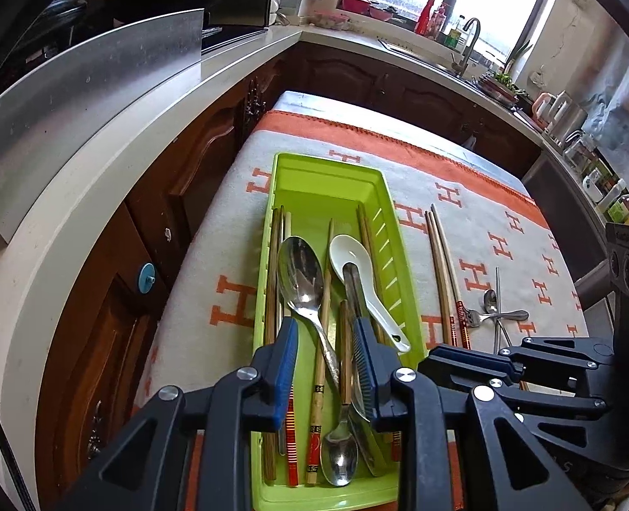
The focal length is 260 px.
Input: In terms of distance from the camera, by what margin does the point at column 278, row 454 exceed the point at column 263, row 352?
A. 21.1 cm
B. 4.7 cm
C. 2.2 cm
D. 10.0 cm
Output: B.
Input: what is distance of the point at column 402, row 279 to the camera
A. 20.3 cm
B. 11.0 cm
C. 5.9 cm
Output: A.
Input: The point at column 337, row 148 and the point at column 402, row 279: distance?
A. 24.2 cm
B. 41.6 cm
Output: A.
Input: how far away is the point at column 304, row 96 from the camera in this shot
A. 25.5 cm
B. 47.2 cm
Output: B.
Input: Hey, which is nearer the camera, the point at column 337, row 148 or the point at column 409, row 128?
A. the point at column 409, row 128
B. the point at column 337, row 148
Output: B.
Input: How far into the scene is the point at column 223, row 344, counting from the camera?
A. 18.1 cm
B. 73.8 cm
C. 36.5 cm
D. 149.0 cm
Output: A.
